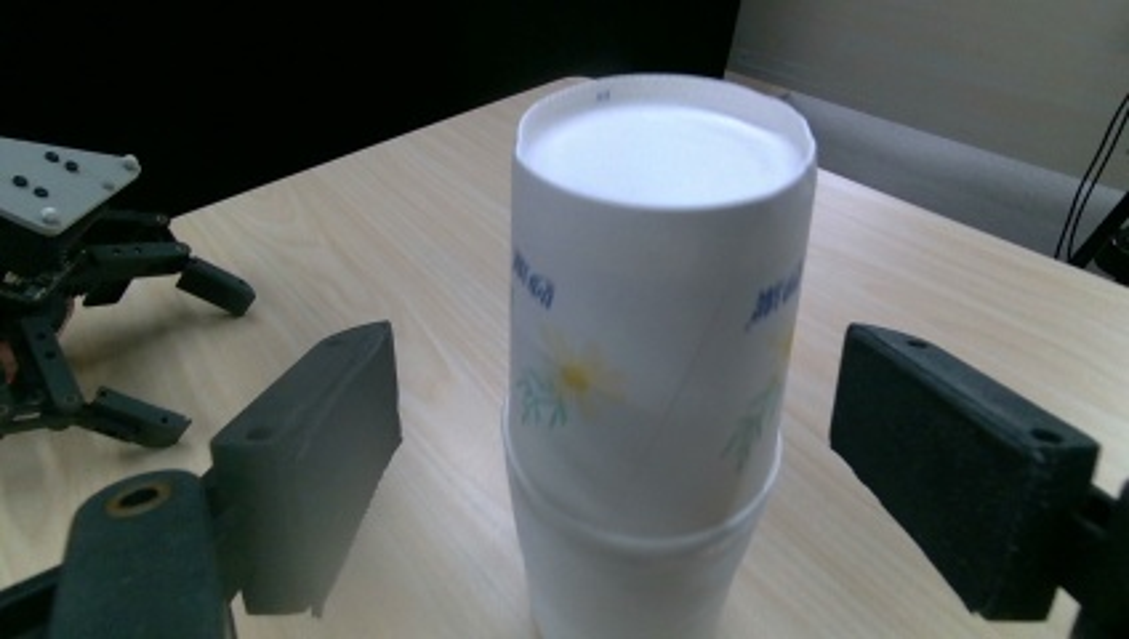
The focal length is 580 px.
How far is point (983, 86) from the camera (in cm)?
133.0
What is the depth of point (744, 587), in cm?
22.6
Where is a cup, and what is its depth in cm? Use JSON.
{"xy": [624, 432], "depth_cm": 12.0}
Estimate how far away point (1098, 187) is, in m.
1.263
